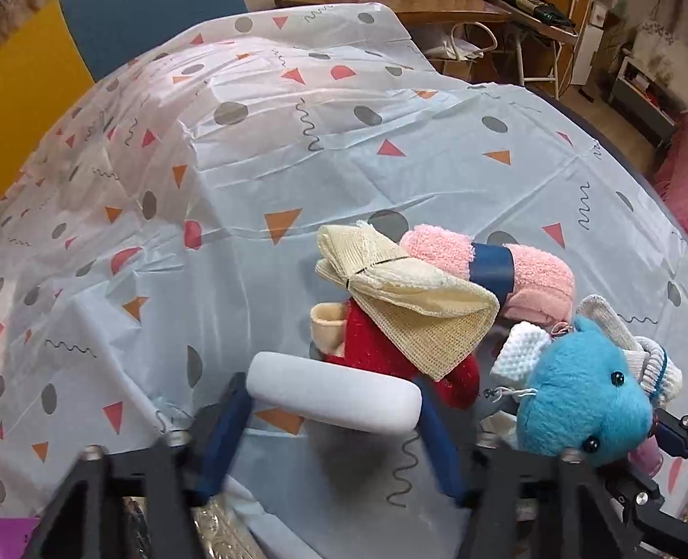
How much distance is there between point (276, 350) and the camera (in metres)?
0.192

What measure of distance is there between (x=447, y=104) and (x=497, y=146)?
0.083 meters

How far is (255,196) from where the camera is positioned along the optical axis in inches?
8.69

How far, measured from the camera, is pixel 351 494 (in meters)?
0.151

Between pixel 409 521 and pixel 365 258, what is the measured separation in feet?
0.527

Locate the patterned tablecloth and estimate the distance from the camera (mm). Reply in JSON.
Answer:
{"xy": [333, 123], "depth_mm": 267}

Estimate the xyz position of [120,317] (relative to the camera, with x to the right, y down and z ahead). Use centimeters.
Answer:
(-18.3, 2.9, 20.2)

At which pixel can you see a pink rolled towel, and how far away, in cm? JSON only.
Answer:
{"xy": [523, 273], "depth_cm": 16.6}

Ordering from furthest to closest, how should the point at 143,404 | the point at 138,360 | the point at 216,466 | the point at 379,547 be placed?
the point at 138,360 → the point at 143,404 → the point at 379,547 → the point at 216,466

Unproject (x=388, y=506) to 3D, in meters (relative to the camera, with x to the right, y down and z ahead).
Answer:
(0.029, 0.135, 0.146)

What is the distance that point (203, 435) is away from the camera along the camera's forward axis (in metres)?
0.073

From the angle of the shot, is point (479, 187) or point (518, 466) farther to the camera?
point (479, 187)

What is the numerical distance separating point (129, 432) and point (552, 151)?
48.7 centimetres

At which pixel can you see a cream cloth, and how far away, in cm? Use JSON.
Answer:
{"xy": [408, 306], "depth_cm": 13.5}

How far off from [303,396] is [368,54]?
0.508 meters

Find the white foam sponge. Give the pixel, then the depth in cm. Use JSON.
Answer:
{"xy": [337, 397], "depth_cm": 8.9}

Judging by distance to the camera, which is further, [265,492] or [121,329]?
[121,329]

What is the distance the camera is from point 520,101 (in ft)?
1.017

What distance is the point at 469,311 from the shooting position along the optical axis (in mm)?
129

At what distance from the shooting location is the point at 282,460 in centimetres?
16.1

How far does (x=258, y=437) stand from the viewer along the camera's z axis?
16.7cm
